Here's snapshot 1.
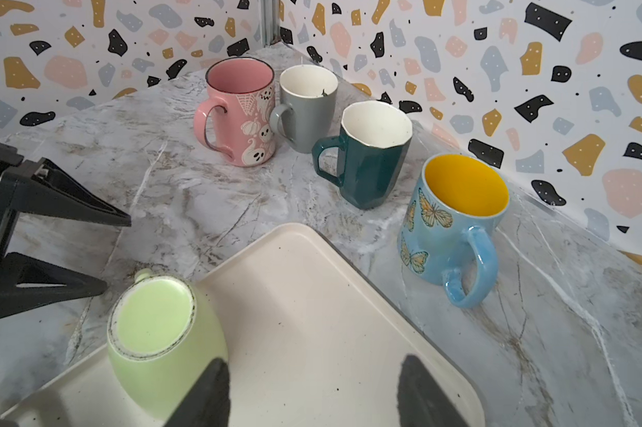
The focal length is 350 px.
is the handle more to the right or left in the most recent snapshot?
Right.

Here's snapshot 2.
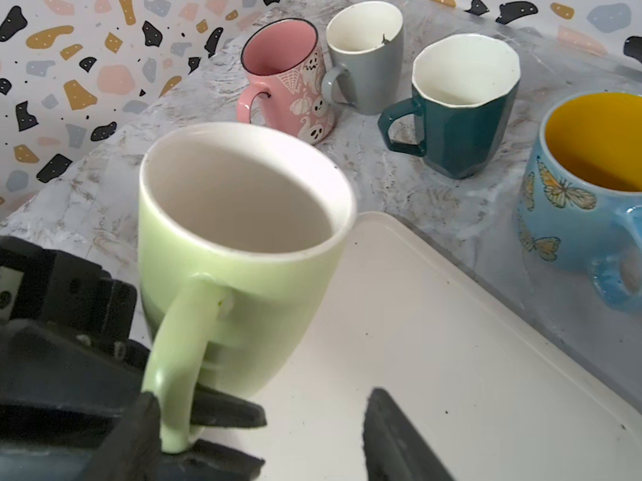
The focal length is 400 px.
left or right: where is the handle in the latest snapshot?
Left.

